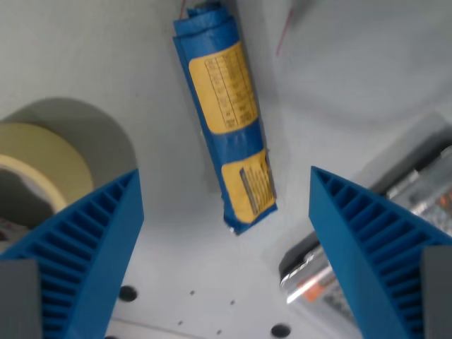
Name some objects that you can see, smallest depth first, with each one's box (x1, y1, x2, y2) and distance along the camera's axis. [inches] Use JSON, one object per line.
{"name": "blue wrapped tube", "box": [174, 2, 277, 234], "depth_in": 9.6}
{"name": "beige masking tape roll", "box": [0, 123, 93, 213], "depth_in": 10.6}
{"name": "clear plastic case", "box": [281, 147, 452, 339], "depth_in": 13.3}

